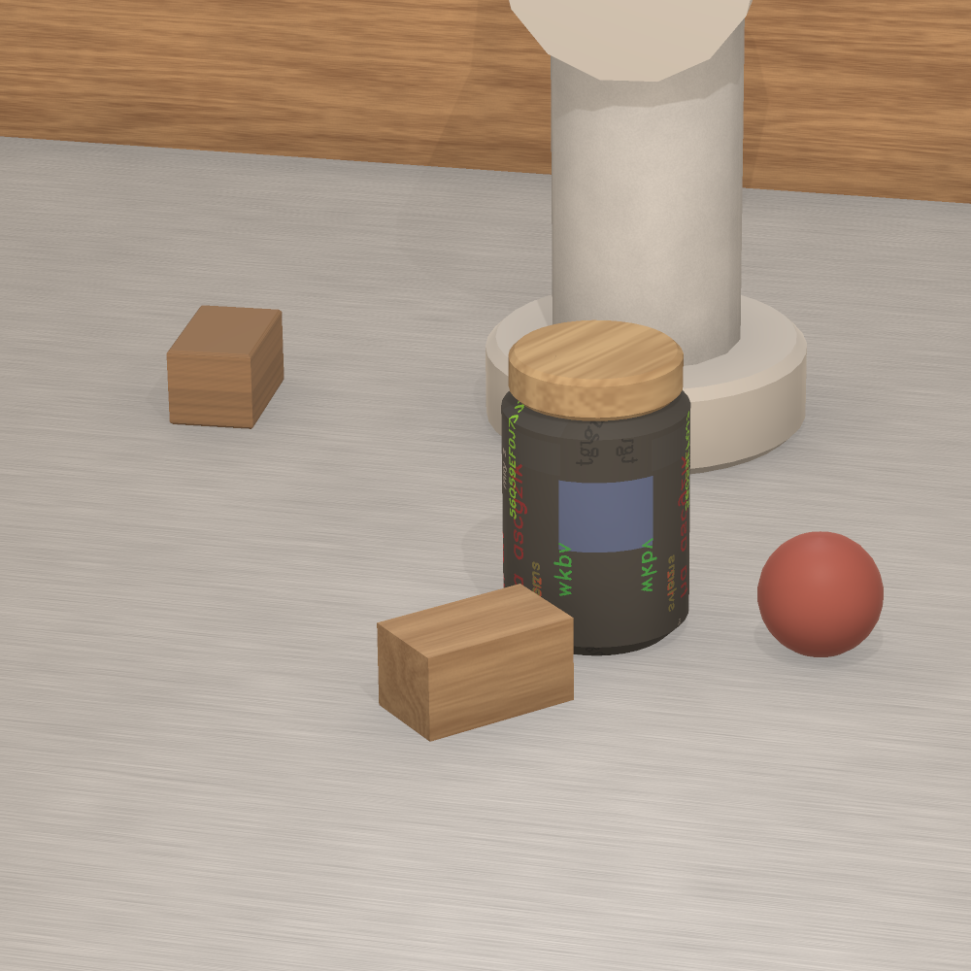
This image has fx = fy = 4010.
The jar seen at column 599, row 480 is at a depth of 1.34 meters.
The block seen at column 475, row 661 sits 1.31 meters from the camera.
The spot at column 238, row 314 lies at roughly 1.59 meters from the camera.
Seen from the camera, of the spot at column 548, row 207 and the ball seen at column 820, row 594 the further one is the spot at column 548, row 207.
